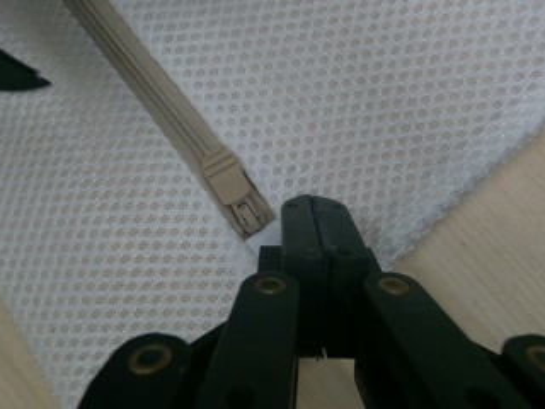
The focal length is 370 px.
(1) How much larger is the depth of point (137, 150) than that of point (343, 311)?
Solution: Approx. 55 millimeters
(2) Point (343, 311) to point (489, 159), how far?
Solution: Approx. 74 millimeters
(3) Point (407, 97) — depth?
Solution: Approx. 112 millimeters
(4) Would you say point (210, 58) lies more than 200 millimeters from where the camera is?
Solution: No
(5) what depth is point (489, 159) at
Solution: Approx. 108 millimeters
